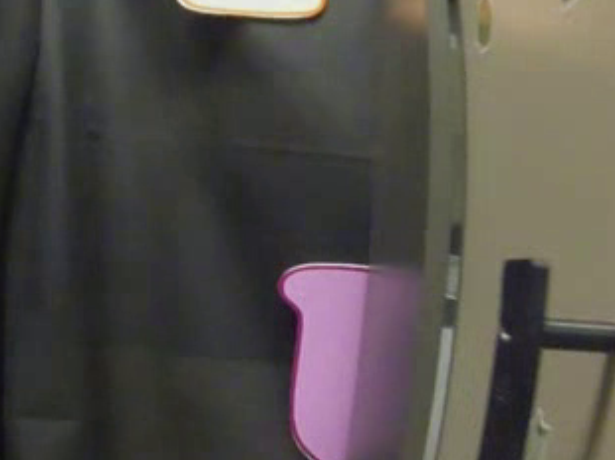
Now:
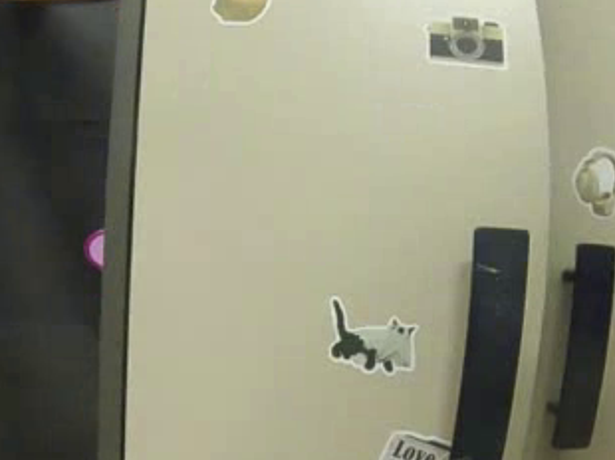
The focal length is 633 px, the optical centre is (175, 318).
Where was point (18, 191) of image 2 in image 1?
[205, 219]
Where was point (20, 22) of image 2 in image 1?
[206, 40]
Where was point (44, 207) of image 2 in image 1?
[230, 237]
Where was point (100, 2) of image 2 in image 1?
[302, 24]
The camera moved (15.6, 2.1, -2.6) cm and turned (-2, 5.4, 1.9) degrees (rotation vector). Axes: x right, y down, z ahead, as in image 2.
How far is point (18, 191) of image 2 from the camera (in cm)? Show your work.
In image 1: (205, 219)
Lens distortion: too large to triangulate
Depth ≈ 75.7 cm
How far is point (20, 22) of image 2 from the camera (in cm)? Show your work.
In image 1: (206, 40)
Lens distortion: too large to triangulate
Depth ≈ 70.4 cm
